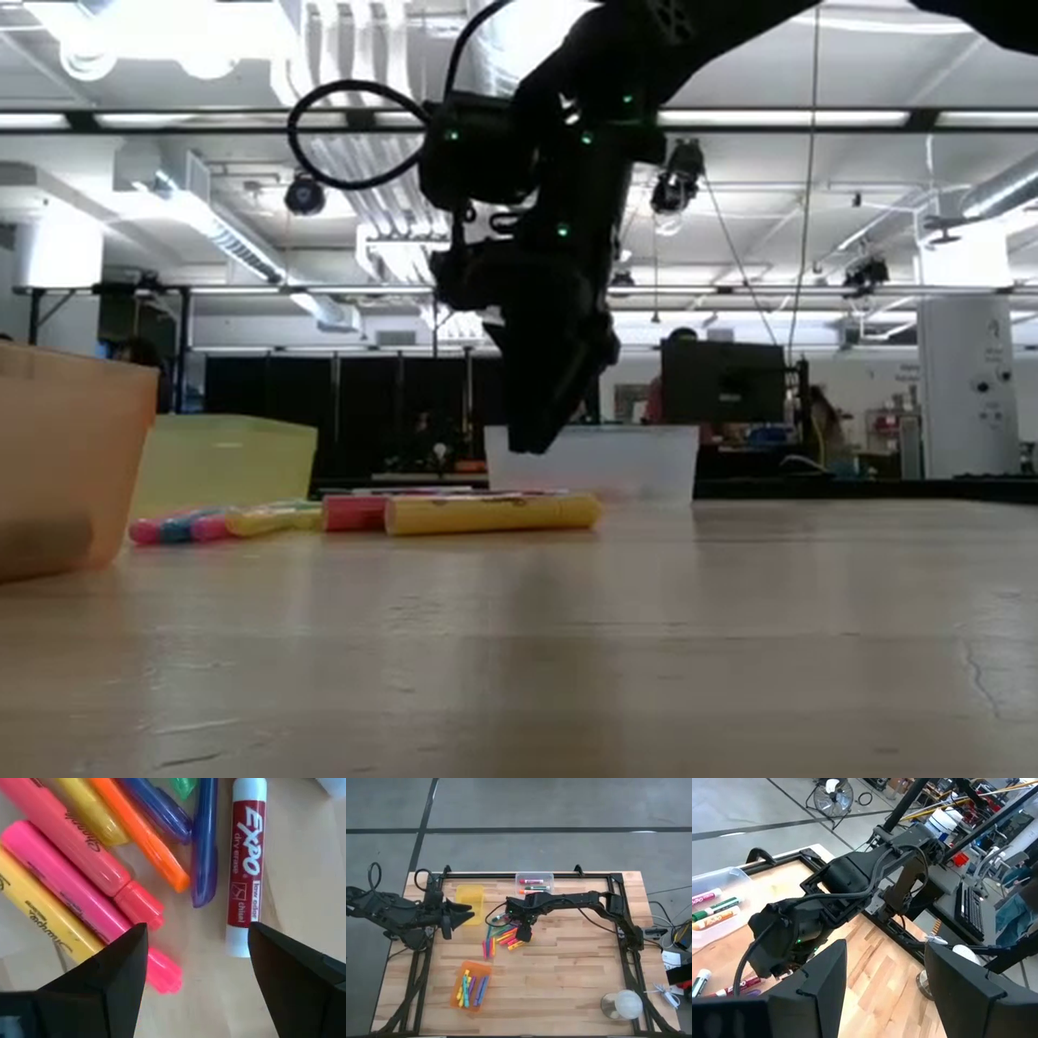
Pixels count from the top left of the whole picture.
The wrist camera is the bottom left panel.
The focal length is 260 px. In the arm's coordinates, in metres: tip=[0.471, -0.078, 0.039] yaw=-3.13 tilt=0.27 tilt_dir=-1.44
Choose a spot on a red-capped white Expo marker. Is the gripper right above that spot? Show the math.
Red-capped white Expo marker: pixel (246, 853)
Where the gripper would land: (198, 917)
Error right in the picture ≈ 0.022 m
Error up in the picture ≈ 0.036 m
Picture right, in the arm's axes = (cos(yaw), sin(yaw)) = (cos(-3.13), sin(-3.13)) = (-1.000, -0.012)
Picture up, in the arm's axes = (-sin(yaw), cos(yaw)) = (0.012, -1.000)
Move = error right · picture right + error up · picture up = 0.022 · (-1.000, -0.012) + 0.036 · (0.012, -1.000) = (-0.022, -0.036) m
Goal = tip + move = (0.471, -0.078) + (-0.022, -0.036) = (0.449, -0.114) m
Length of the move = √((-0.022)² + (-0.036)²) = 0.042 m
Lined up (within 0.02 m)? 0.042 ≥ 0.02, so no
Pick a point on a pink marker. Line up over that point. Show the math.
Pink marker: pixel (84, 901)
Where the gripper would land: (198, 917)
Error right in the picture ≈ -0.060 m
Error up in the picture ≈ 0.011 m
Picture right, in the arm's axes = (cos(yaw), sin(yaw)) = (cos(-3.13), sin(-3.13)) = (-1.000, -0.012)
Picture up, in the arm's axes = (-sin(yaw), cos(yaw)) = (0.012, -1.000)
Move = error right · picture right + error up · picture up = -0.060 · (-1.000, -0.012) + 0.011 · (0.012, -1.000) = (0.060, -0.010) m
Goal = tip + move = (0.471, -0.078) + (0.060, -0.010) = (0.531, -0.088) m
Length of the move = √(0.060² + (-0.010)²) = 0.061 m
Lined up before the move (within 0.02 m)? 0.061 ≥ 0.02, so no
